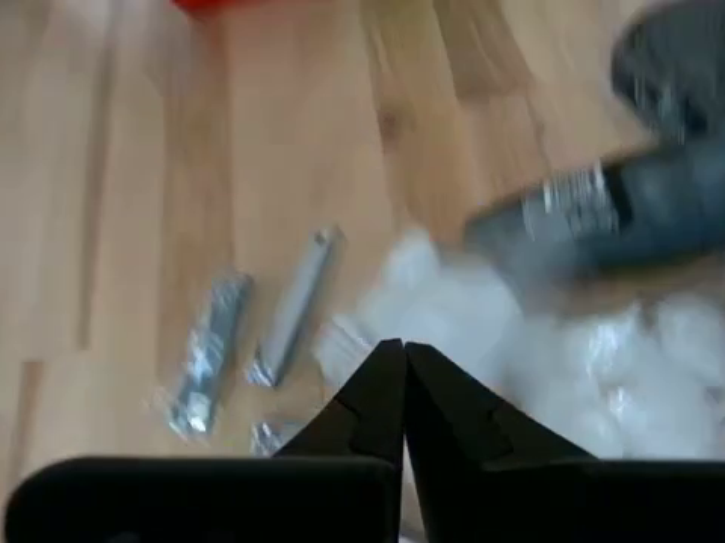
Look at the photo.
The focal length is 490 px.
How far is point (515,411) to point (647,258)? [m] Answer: Best guess: 0.142 m.
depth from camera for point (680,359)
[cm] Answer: 17.1 cm from the camera.
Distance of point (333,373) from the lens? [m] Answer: Roughly 0.224 m.
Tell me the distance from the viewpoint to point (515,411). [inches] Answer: It's about 2.8 in away.
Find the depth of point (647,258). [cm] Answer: I'd estimate 18.3 cm.
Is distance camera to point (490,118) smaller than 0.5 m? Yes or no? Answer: Yes.
